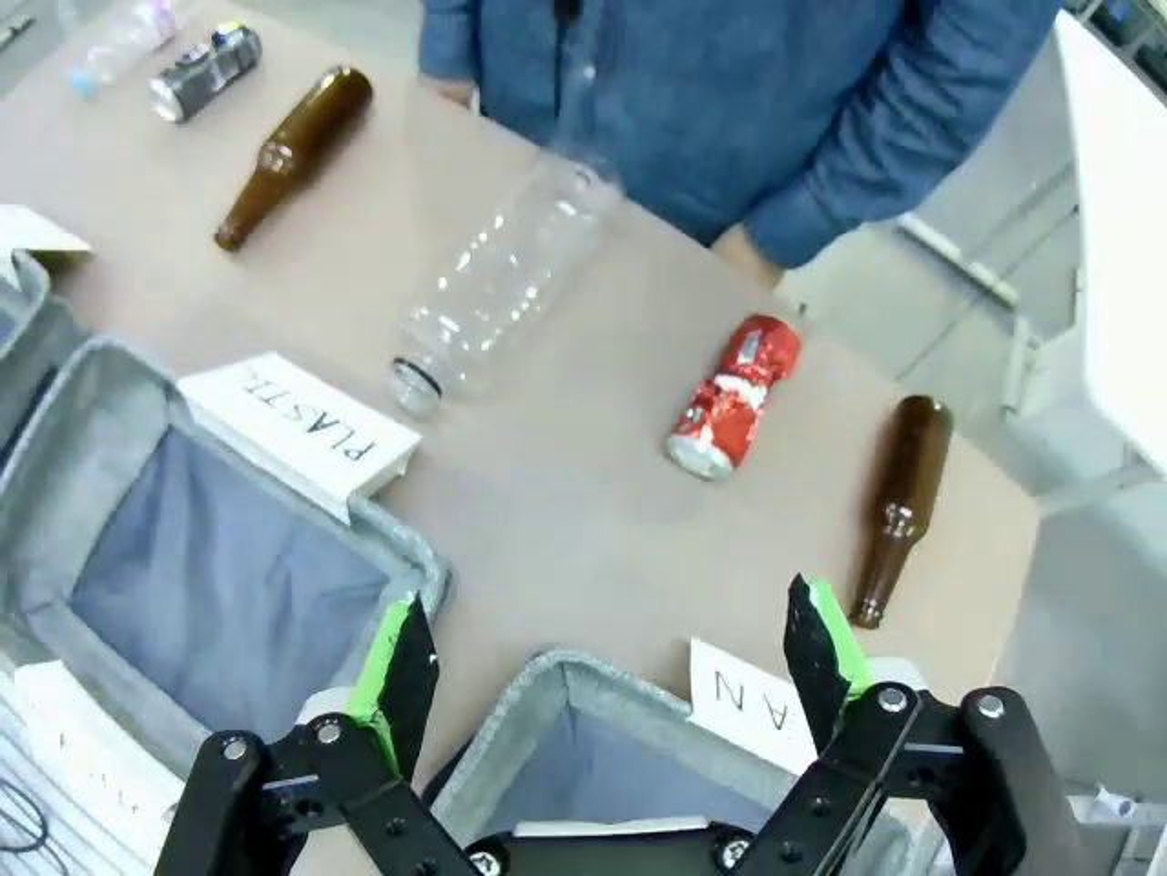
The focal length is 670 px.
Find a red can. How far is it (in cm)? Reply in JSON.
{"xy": [733, 395], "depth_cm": 45.9}
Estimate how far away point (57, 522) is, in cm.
36.5
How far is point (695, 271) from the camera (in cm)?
53.7
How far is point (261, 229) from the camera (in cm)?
48.3
